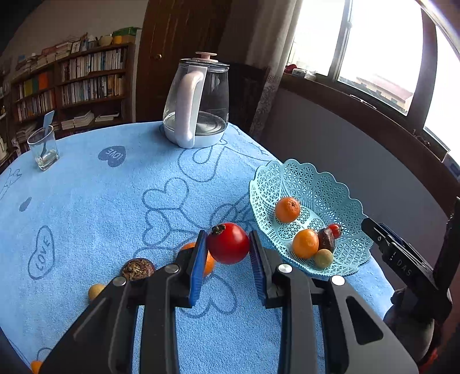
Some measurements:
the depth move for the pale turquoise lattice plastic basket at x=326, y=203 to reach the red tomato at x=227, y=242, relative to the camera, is closer
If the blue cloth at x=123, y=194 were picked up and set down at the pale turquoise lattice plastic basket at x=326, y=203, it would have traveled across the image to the right.
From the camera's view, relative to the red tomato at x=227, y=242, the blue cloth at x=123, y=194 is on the left.
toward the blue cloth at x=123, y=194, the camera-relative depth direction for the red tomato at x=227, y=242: farther
